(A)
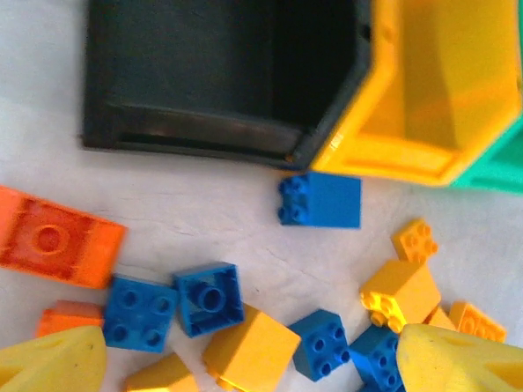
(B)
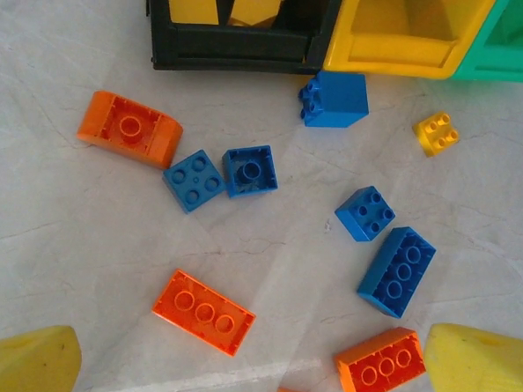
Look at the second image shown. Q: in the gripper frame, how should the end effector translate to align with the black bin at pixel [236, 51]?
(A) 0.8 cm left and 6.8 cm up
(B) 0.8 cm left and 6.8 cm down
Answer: (A)
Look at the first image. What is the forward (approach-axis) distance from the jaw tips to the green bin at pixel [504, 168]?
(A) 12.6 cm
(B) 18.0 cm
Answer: (B)
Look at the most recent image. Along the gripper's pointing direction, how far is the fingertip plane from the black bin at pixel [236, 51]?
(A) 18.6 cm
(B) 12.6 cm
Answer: (A)
